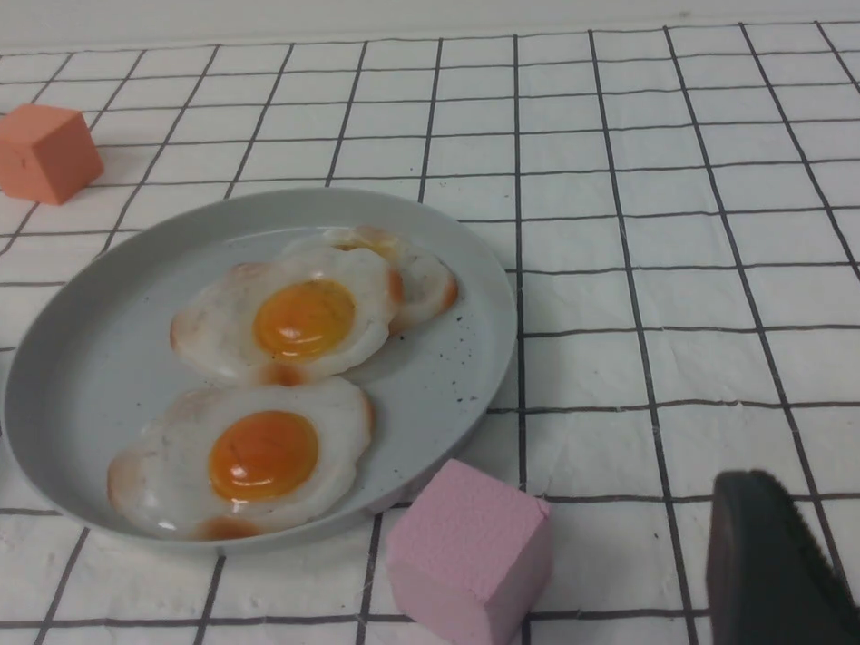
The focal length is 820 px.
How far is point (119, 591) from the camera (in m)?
0.254
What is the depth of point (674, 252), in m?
0.362
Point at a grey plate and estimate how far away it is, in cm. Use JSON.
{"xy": [101, 376], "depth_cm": 32.3}
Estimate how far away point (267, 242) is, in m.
0.378
